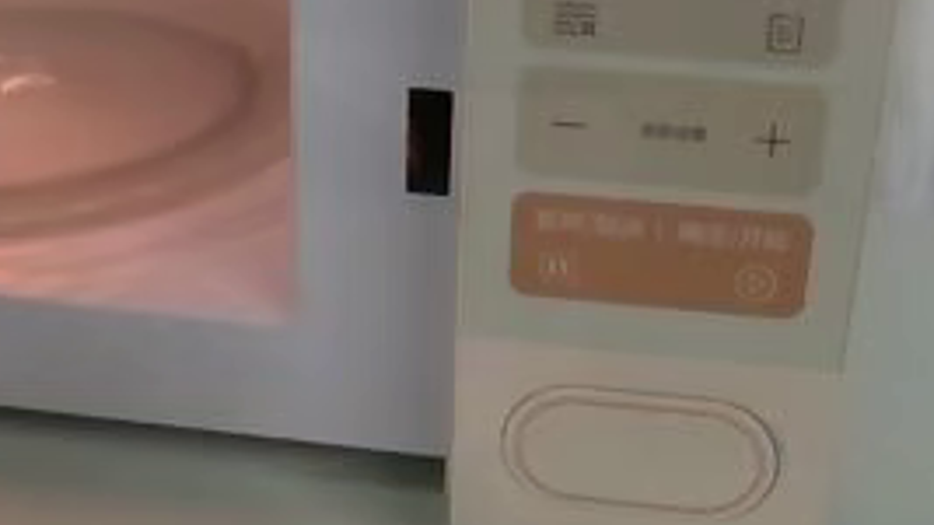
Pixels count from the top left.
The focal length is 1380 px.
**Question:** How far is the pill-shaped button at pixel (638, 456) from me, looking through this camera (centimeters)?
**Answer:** 29.0cm

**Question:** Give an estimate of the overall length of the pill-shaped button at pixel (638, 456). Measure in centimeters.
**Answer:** 5.8cm

